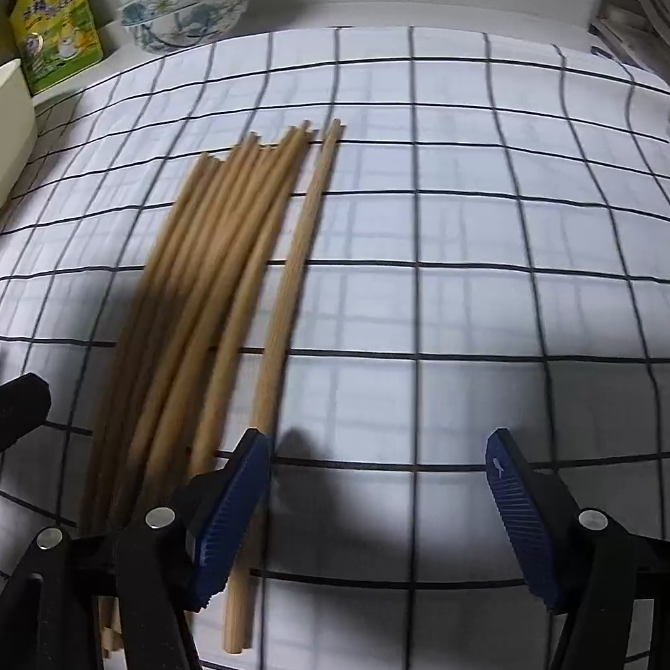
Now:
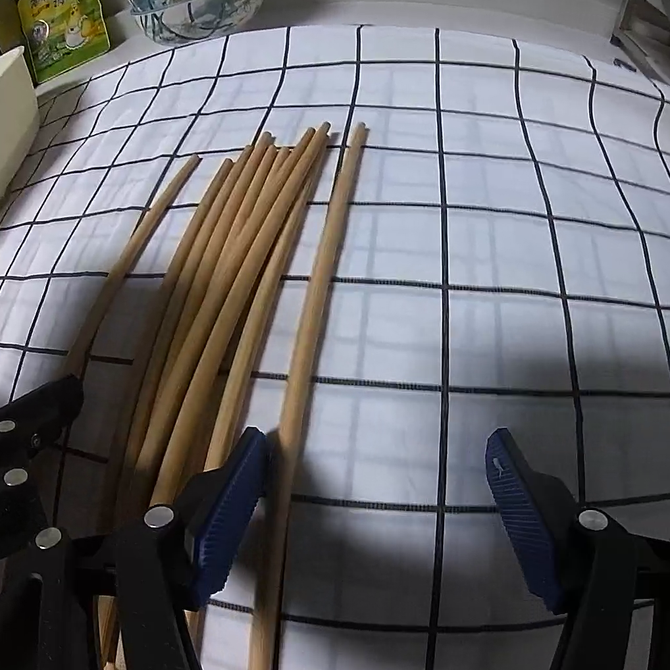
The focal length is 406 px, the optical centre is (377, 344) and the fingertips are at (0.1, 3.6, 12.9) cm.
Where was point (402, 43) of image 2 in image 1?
[378, 42]
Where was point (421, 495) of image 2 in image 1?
[398, 455]
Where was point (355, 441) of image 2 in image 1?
[334, 407]
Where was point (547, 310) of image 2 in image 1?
[516, 283]
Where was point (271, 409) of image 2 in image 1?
[255, 380]
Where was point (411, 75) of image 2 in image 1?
[387, 72]
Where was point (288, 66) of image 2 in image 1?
[271, 69]
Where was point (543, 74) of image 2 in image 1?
[515, 64]
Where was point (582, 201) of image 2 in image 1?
[552, 181]
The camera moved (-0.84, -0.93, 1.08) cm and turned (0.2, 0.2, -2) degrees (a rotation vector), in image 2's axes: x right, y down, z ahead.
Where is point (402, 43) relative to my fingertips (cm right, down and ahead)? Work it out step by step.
In image 1: (378, 42)
Lens distortion: too large to triangulate
Estimated depth ≈ 19.2 cm
Right of the camera ≈ 1.5 cm
Down from the camera ≈ -18.0 cm
From the fingertips = (right, down, depth) − fingertips = (1.5, -18.0, 19.2) − (0.1, 3.6, 12.9) = (1.4, -21.6, 6.3) cm
Is that point where the fingertips would close? no
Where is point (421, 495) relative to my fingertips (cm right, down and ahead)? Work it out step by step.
In image 1: (398, 455)
Lens distortion: too large to triangulate
Estimated depth ≈ 11.6 cm
Right of the camera ≈ 1.3 cm
Down from the camera ≈ 4.6 cm
From the fingertips = (right, down, depth) − fingertips = (1.3, 4.6, 11.6) − (0.1, 3.6, 12.9) = (1.2, 1.0, -1.3) cm
Is that point where the fingertips would close? yes
